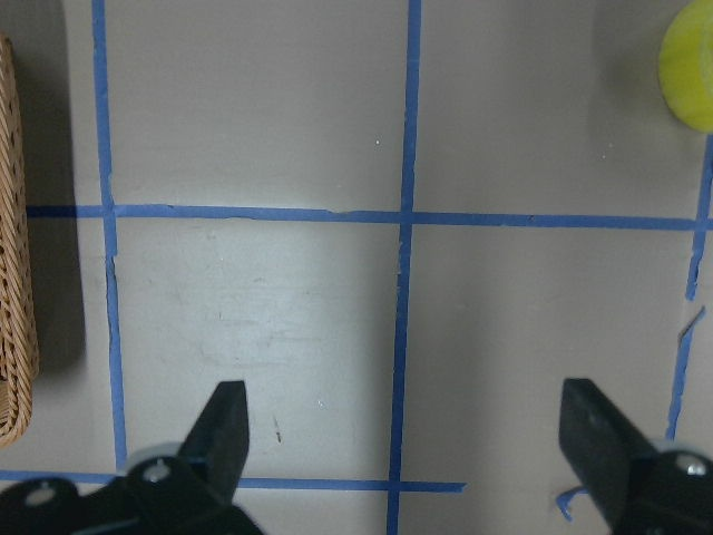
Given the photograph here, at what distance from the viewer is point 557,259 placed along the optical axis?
422mm

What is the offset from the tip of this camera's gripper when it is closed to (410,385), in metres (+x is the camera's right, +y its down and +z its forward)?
(0.026, 0.062, 0.281)

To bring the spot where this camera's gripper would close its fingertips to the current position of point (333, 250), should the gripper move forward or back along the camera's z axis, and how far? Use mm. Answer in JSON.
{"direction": "forward", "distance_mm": 261}

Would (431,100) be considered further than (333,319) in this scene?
No

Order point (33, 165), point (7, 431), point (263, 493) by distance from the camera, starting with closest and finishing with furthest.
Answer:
point (7, 431), point (33, 165), point (263, 493)

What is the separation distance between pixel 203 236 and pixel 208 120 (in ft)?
0.296

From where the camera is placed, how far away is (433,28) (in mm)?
391

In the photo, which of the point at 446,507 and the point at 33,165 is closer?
the point at 33,165

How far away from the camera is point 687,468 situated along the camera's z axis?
97mm

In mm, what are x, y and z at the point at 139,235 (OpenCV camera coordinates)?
(-181, -24, 417)

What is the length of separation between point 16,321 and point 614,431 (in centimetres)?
39.4

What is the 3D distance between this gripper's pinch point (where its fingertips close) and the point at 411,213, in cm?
26.9

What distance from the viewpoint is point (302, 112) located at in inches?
15.78

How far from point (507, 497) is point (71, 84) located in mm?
493

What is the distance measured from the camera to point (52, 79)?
1.297ft

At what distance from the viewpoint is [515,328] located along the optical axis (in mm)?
432

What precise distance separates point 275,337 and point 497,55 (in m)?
0.282

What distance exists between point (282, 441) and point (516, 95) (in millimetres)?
342

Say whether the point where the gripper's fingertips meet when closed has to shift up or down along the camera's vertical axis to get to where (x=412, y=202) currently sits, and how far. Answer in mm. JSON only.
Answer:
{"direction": "up", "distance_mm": 89}

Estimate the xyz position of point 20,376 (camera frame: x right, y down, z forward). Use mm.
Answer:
(-247, 79, 371)

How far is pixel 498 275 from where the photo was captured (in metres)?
0.424

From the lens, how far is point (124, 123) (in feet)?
1.317

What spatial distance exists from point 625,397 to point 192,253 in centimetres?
38.1

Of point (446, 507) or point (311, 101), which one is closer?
point (311, 101)

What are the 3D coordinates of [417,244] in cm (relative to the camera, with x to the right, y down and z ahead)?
(4.1, -1.7, 41.9)

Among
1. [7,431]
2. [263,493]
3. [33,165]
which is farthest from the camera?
[263,493]

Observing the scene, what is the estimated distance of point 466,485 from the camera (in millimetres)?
456
